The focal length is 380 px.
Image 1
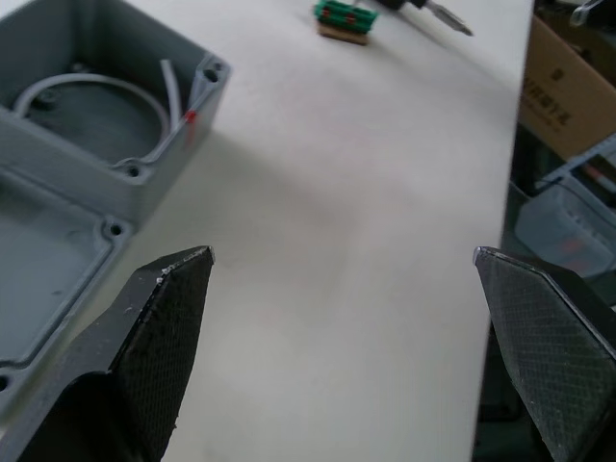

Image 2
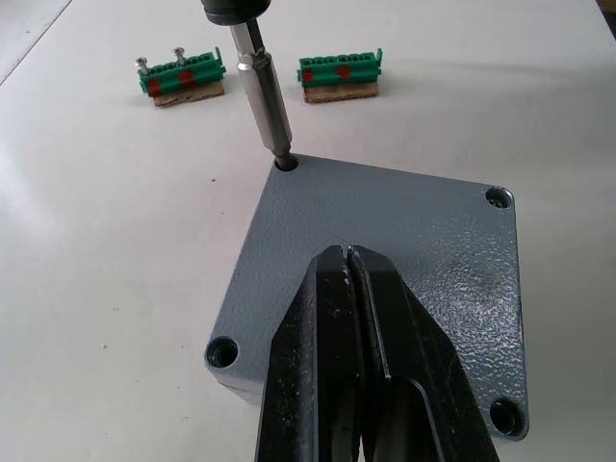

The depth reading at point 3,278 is 17.2 cm.
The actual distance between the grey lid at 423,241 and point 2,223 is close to 20.3 cm.
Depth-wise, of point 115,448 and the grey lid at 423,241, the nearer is the grey lid at 423,241.
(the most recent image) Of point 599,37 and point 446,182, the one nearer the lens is point 446,182.
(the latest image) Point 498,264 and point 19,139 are 25.7 cm apart.
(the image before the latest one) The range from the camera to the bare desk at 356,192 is 22.8 cm.
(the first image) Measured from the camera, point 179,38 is 16.5 cm away.
